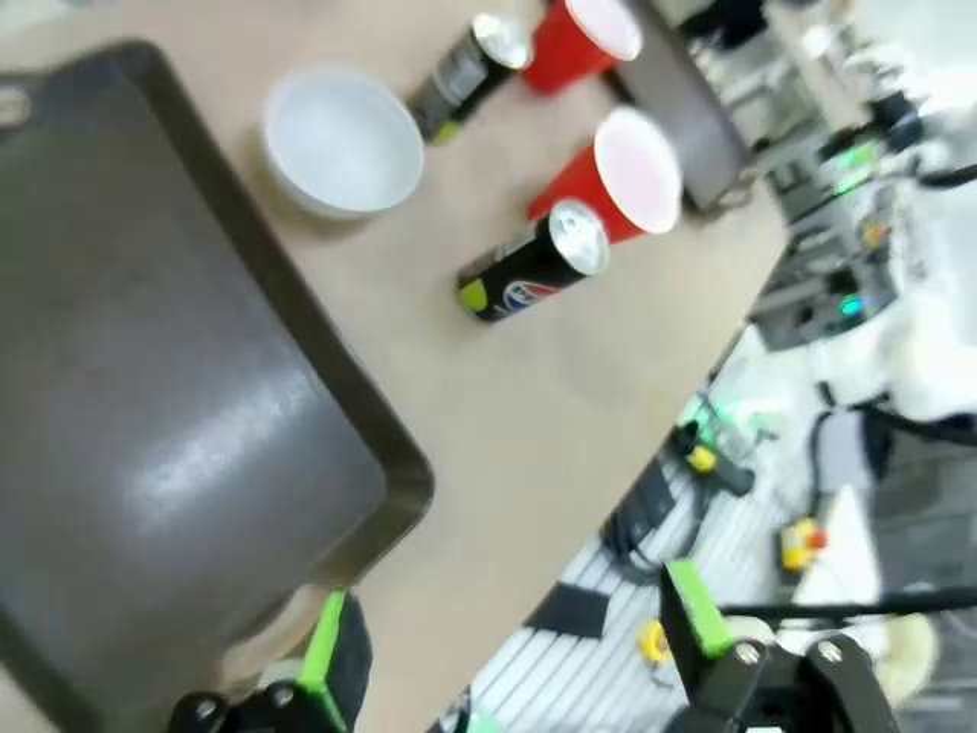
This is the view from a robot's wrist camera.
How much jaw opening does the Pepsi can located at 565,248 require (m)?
Probably around 0.046 m.
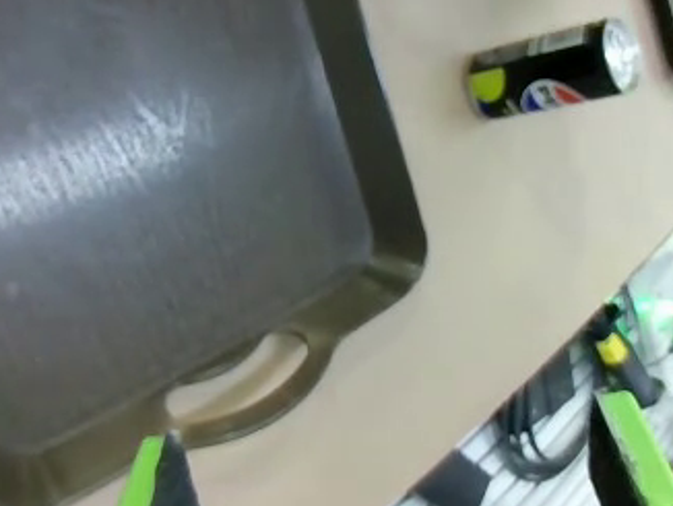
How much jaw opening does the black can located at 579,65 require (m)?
Probably around 0.048 m.
